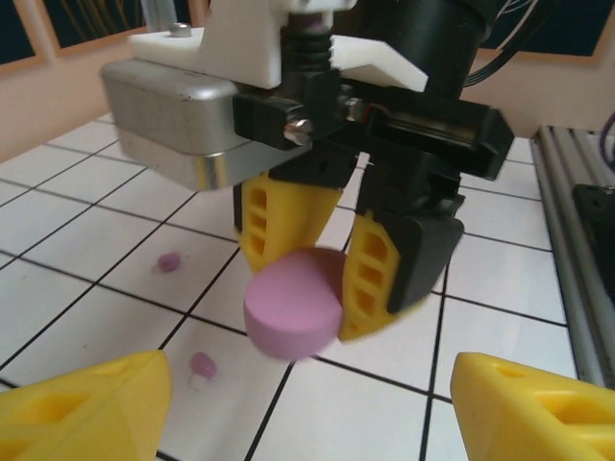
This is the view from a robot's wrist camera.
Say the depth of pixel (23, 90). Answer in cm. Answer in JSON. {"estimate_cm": 54.8}
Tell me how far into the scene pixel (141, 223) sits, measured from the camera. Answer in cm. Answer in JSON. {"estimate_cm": 41.9}
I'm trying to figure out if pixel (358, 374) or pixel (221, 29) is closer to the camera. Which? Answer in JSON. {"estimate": "pixel (221, 29)"}
